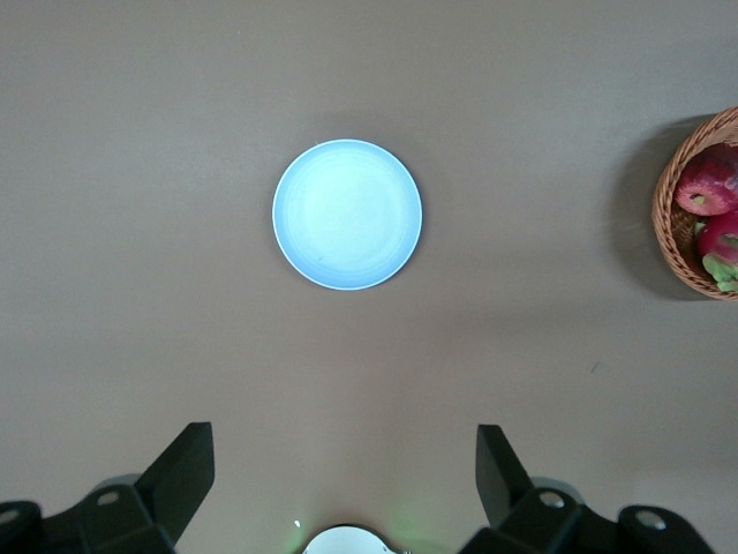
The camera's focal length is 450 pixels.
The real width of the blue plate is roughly twenty centimetres.
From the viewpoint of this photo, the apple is fifty-one centimetres away.
